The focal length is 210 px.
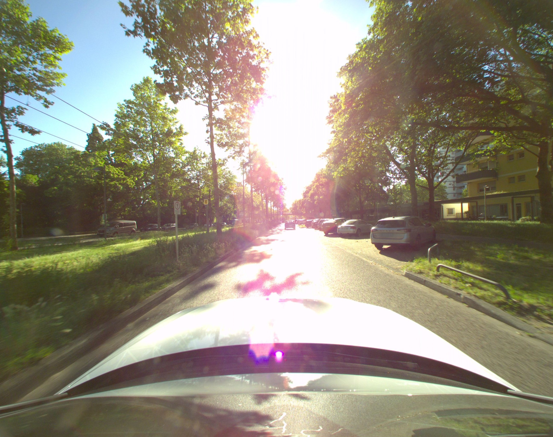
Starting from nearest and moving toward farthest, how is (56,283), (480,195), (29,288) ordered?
(29,288)
(56,283)
(480,195)

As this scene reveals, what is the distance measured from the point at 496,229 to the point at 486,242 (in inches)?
220

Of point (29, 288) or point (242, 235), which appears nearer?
point (29, 288)

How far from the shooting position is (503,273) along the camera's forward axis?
4.71m

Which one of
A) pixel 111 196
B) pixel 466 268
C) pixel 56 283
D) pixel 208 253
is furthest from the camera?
pixel 111 196

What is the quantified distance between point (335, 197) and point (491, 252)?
76.2 ft

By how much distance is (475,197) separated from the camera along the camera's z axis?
26.8m

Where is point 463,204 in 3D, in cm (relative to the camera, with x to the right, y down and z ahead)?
(3064, -213, 3462)

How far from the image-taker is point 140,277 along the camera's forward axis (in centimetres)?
503

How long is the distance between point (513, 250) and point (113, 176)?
35.7 metres

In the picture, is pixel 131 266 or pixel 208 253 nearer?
pixel 131 266

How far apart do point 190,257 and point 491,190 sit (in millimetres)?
39204

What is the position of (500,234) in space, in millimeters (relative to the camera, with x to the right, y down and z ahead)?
(11693, 887, 10981)

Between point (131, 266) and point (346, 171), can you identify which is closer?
point (131, 266)

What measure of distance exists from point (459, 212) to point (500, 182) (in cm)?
816

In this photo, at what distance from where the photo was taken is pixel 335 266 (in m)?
6.70

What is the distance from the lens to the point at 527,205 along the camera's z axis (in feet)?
80.9

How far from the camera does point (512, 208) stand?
1029 inches

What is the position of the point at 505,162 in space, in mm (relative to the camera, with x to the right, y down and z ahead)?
(29002, -6935, 26661)

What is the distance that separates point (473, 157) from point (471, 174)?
600 cm

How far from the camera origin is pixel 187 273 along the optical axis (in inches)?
218

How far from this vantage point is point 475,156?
80.2 ft

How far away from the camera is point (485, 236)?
35.8ft
